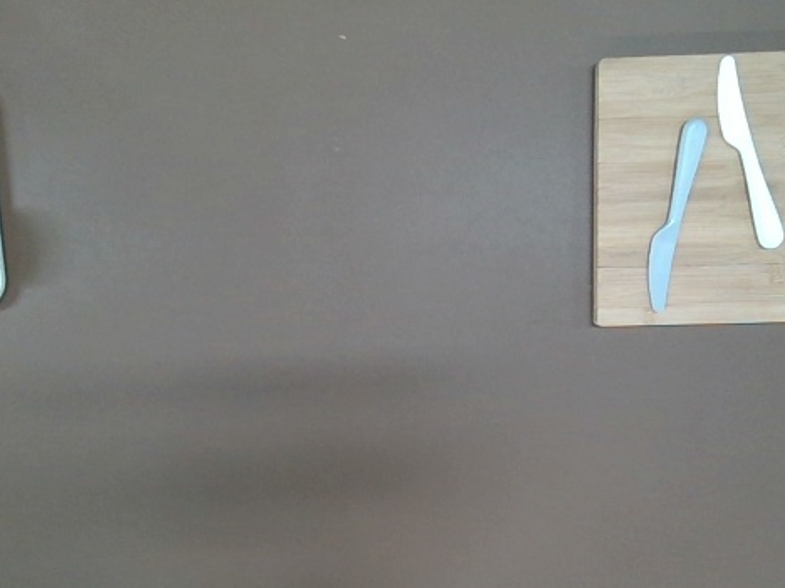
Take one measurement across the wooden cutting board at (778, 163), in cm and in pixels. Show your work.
Physical size ≈ 23.9 cm
Edges: (776, 52), (783, 319)
Size in the image = √((783 − 776)² + (319 − 52)²) = 267 px
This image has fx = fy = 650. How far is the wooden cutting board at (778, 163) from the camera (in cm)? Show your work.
Distance from the camera = focal length × physical size ÷ size in the image = 650 × 23.9 ÷ 267 = 58.2 cm
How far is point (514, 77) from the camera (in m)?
0.59
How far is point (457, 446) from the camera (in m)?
0.65
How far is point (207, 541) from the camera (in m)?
0.67
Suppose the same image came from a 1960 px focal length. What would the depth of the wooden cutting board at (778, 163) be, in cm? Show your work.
Distance from the camera = focal length × physical size ÷ size in the image = 1960 × 23.9 ÷ 267 = 175.4 cm
